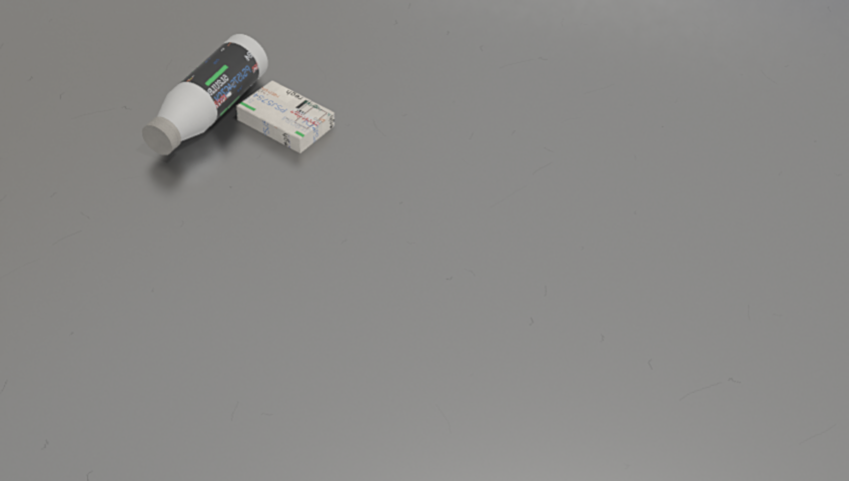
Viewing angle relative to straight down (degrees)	44 degrees
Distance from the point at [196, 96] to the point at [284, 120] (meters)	0.077 metres
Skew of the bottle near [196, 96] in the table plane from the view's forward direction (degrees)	21 degrees
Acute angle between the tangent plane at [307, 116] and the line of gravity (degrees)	90 degrees
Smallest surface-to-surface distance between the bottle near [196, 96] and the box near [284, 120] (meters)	0.006 metres
